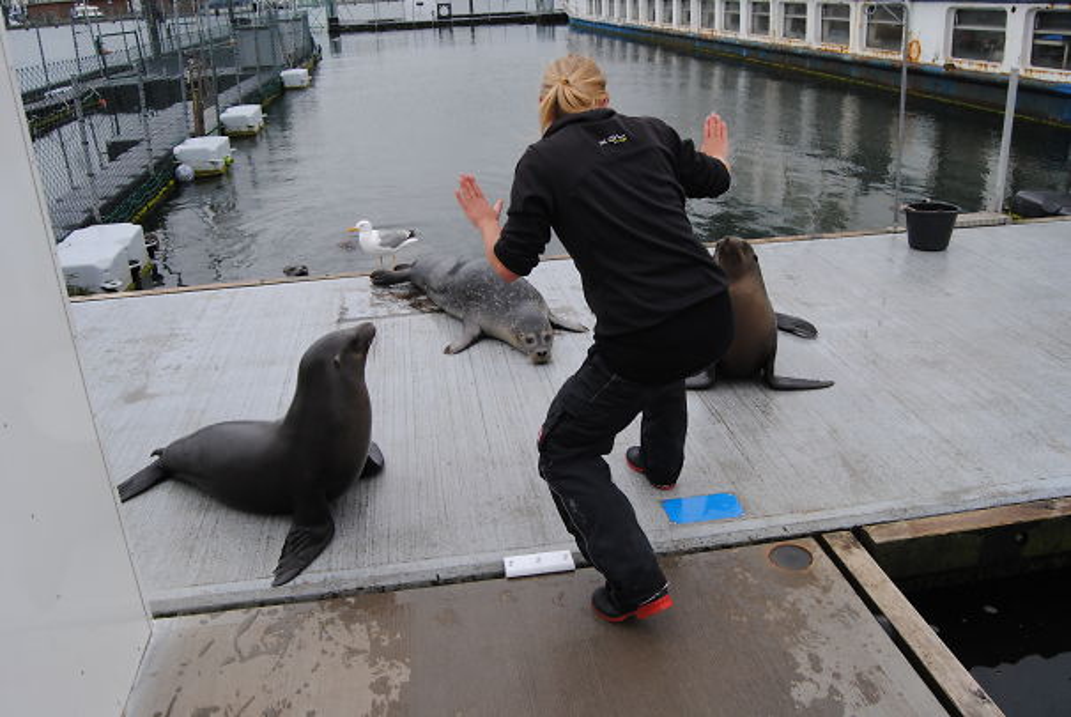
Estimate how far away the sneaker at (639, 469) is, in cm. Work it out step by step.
Opposite edges: (627, 449), (669, 490)
Physical span parallel to the image plane: about 21.3 cm
Apparent span = sqrt((669 - 627)^2 + (490 - 449)^2) = 59 px
Focal length: about 830 px
Distance from the camera = focal length * physical span / apparent span = 830 * 21.3 / 59 = 299.6 cm
